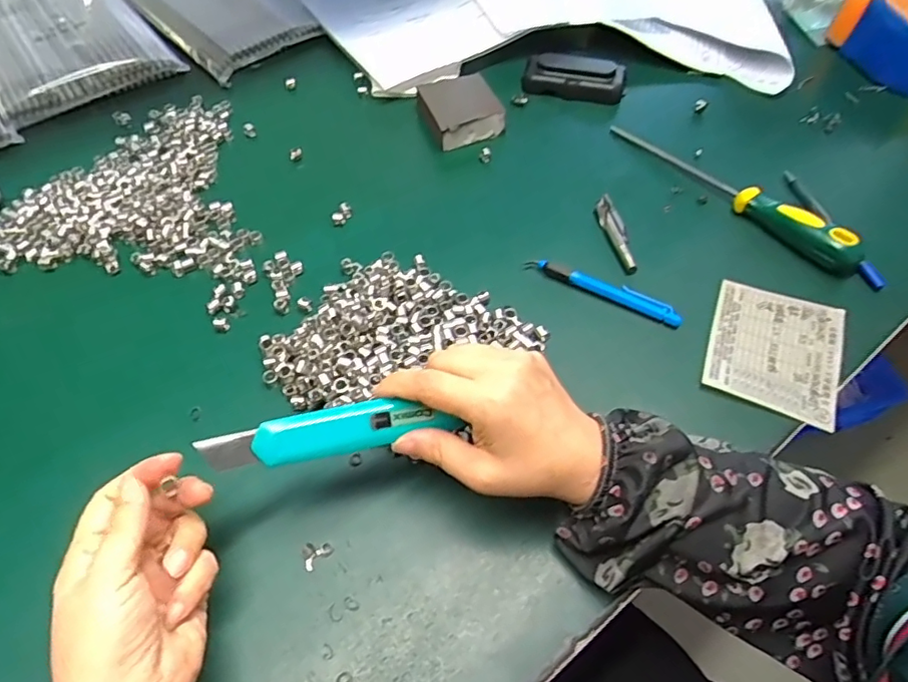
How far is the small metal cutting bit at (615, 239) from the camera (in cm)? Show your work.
Opposite edges: (598, 200), (636, 269)
Real size across the view ≈ 6.7 cm
Size in the image = √((636 - 598)² + (269 - 200)²) = 79 px
Focal length ≈ 560 px
Depth = focal length × real size / size in the image = 560 × 6.7 / 79 = 47.5 cm
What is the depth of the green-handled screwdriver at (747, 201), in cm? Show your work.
Opposite edges: (610, 131), (861, 249)
Real size across the view ≈ 24.4 cm
Size in the image = √((861 - 610)² + (249 - 131)²) = 277 px
Depth = focal length × real size / size in the image = 560 × 24.4 / 277 = 49.3 cm
